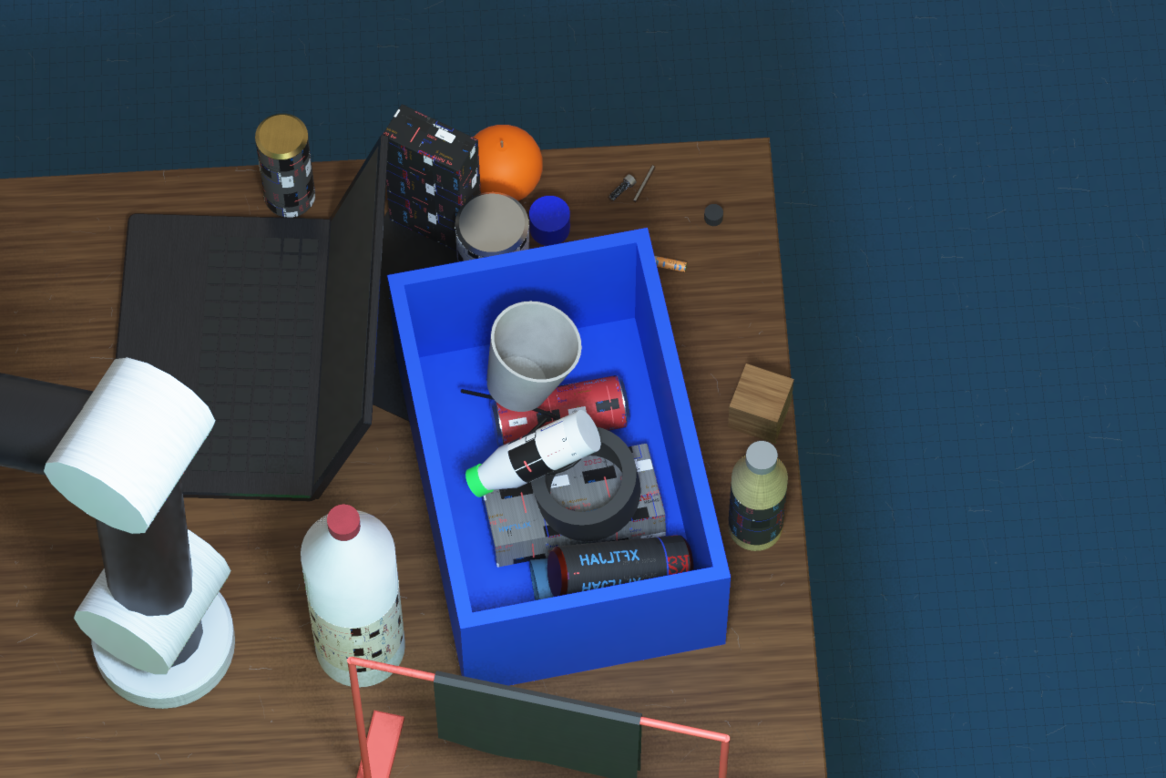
straight-line distance the bolt @ x=622, y=187 to pixel x=320, y=433	0.42 meters
pixel x=88, y=593–the battery @ x=670, y=263 distance	0.72 meters
the bolt @ x=622, y=187 z distance from camera	4.28 meters
line length pixel x=467, y=424 to the cap @ x=713, y=215	0.34 meters
estimated depth of the battery @ x=670, y=263	4.24 meters
